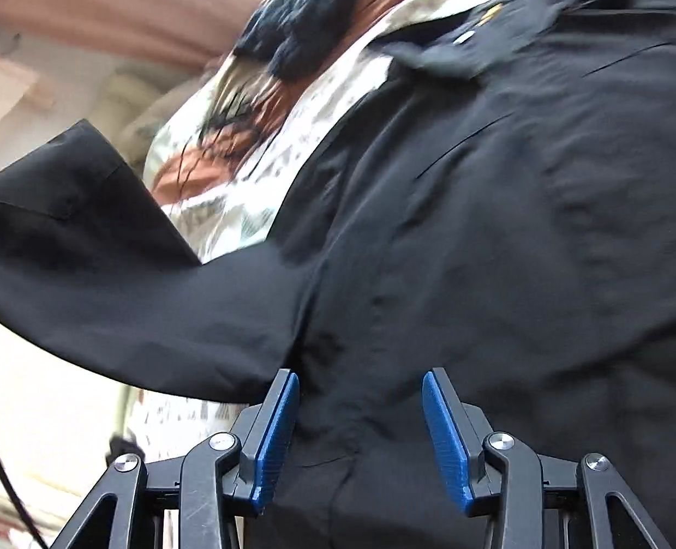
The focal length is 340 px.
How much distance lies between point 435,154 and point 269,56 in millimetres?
752

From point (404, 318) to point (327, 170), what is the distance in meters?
0.198

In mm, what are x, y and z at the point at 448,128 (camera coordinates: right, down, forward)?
(78, -106, 218)

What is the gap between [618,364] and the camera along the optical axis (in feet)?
0.284

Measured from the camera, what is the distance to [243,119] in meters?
0.673

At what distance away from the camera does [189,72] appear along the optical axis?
1.205 meters

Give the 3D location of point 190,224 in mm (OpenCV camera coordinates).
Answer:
(-331, -113, 699)

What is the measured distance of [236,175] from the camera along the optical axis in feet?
2.237

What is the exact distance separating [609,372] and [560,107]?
152 mm

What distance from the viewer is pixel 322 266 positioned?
0.855ft

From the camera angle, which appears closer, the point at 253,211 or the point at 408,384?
the point at 408,384

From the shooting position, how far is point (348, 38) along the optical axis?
48.7 cm

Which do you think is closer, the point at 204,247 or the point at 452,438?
the point at 452,438

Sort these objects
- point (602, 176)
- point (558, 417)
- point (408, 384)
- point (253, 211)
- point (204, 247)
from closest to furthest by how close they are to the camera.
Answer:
point (558, 417) → point (602, 176) → point (408, 384) → point (253, 211) → point (204, 247)

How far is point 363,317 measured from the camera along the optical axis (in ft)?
0.696

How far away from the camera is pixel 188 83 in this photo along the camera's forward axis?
1.131 meters

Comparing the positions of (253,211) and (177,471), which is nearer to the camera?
(177,471)

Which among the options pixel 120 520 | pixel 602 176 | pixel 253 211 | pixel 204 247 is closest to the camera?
pixel 120 520

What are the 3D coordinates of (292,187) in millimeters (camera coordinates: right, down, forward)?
(-52, -99, 372)

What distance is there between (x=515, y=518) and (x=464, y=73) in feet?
0.926

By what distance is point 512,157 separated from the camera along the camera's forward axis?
16.6cm

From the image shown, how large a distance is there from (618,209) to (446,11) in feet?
1.190

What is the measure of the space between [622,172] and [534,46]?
0.143m
